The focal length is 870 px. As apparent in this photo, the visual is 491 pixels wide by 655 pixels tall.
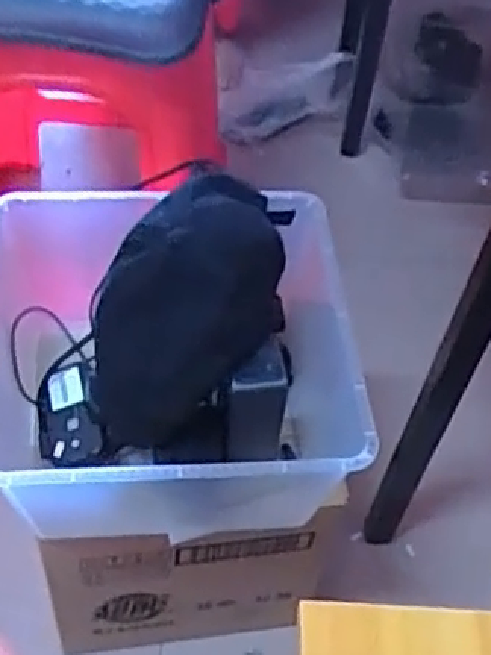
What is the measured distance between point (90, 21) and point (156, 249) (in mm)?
360

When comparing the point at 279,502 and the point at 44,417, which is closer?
the point at 279,502

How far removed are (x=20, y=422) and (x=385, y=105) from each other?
115.8cm

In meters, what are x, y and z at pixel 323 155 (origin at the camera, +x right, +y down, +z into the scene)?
(0.143, -0.313, 1.662)

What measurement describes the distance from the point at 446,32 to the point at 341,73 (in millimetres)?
327

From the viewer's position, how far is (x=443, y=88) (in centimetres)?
168.2

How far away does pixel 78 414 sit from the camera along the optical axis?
0.768 meters

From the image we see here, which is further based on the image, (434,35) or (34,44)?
(434,35)

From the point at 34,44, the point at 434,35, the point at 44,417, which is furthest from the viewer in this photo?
the point at 434,35

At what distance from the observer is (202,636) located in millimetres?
989

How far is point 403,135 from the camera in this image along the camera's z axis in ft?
5.385

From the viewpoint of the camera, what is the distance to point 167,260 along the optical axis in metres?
0.692

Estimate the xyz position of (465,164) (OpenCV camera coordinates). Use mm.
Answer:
(381, -277, 1562)

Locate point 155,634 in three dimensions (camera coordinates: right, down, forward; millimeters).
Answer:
(-101, 342, 940)

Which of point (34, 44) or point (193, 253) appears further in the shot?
point (34, 44)

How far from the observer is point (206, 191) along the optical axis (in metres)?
0.751

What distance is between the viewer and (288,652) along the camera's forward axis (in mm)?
965

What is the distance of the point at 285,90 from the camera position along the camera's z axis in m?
1.607

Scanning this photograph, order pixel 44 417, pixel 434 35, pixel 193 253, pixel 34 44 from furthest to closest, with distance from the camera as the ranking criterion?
pixel 434 35
pixel 34 44
pixel 44 417
pixel 193 253

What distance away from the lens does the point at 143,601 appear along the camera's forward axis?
34.35 inches

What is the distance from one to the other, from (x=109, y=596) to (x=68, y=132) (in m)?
0.939

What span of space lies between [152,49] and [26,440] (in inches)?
16.89

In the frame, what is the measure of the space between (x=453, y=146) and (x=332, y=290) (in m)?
0.830
